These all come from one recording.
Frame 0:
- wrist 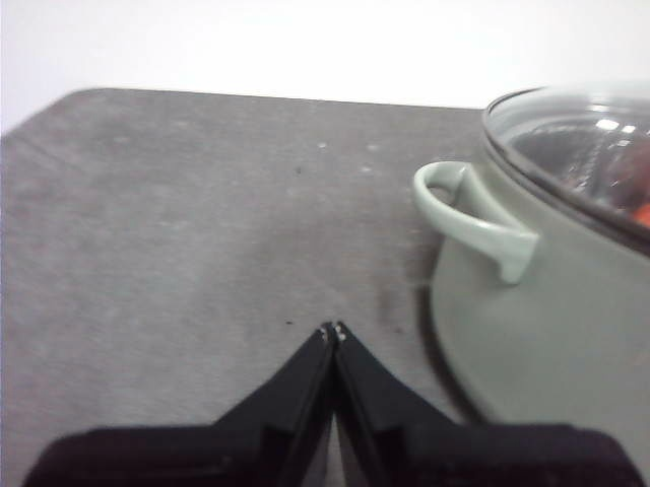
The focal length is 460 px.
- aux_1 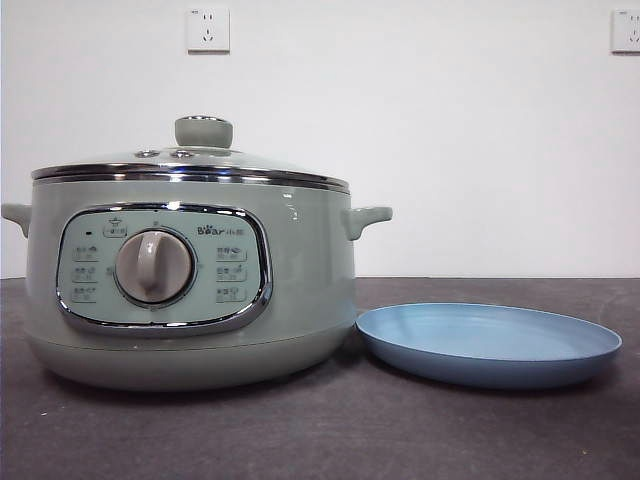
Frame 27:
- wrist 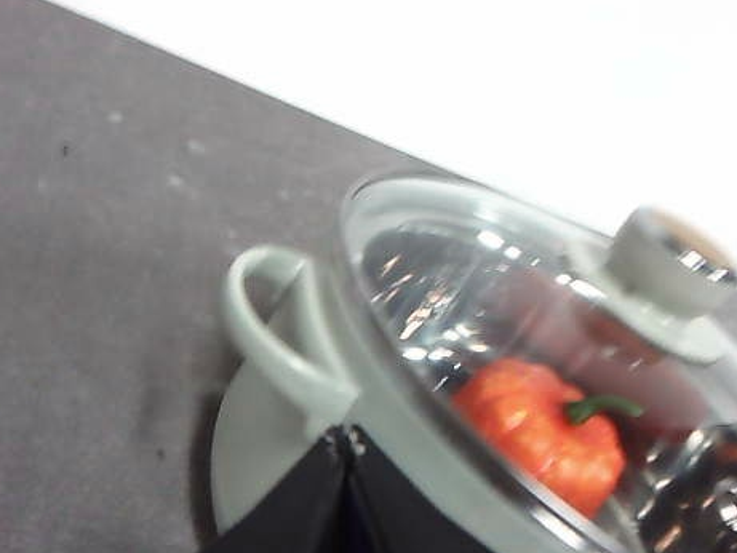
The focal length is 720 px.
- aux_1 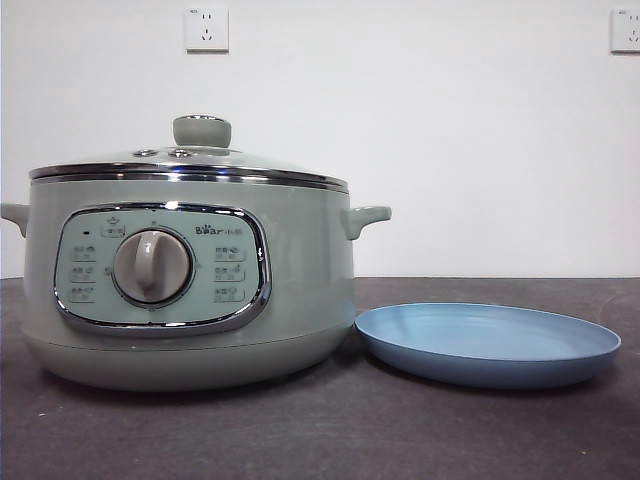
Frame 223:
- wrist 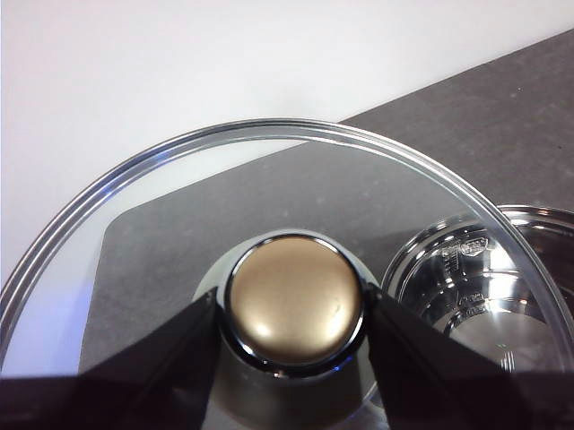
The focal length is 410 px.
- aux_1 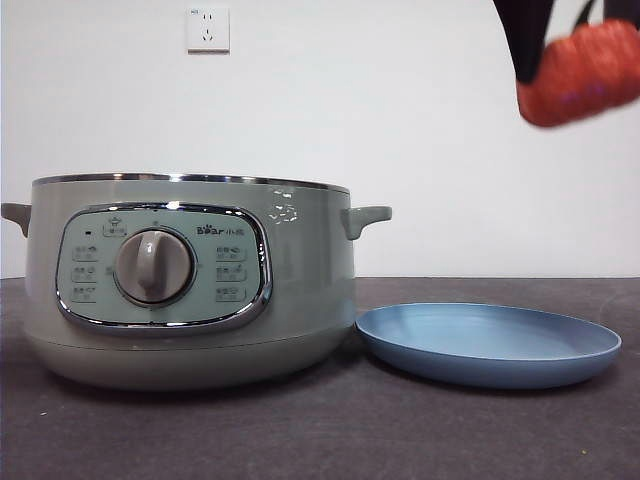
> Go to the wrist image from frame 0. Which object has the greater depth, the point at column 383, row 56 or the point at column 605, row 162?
The point at column 383, row 56.
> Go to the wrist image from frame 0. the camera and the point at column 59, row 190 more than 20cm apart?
Yep.
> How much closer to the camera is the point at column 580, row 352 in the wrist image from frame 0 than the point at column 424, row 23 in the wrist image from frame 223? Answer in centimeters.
56.2cm.
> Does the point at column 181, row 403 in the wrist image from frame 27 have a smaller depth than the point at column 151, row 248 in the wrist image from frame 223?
Yep.
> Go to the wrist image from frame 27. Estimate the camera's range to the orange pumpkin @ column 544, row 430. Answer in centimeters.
30.1cm.
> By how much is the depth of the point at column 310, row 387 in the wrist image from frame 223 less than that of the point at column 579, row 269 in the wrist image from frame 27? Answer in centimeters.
16.9cm.
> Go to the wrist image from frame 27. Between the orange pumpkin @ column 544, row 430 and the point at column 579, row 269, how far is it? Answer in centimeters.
7.1cm.
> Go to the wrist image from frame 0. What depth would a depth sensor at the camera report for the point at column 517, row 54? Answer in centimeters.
72.8cm.
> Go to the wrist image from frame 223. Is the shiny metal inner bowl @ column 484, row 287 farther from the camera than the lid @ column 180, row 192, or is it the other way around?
The lid.
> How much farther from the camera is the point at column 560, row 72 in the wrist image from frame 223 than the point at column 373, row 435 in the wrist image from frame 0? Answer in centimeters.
67.3cm.
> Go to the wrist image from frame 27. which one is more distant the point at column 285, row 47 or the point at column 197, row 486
The point at column 285, row 47.
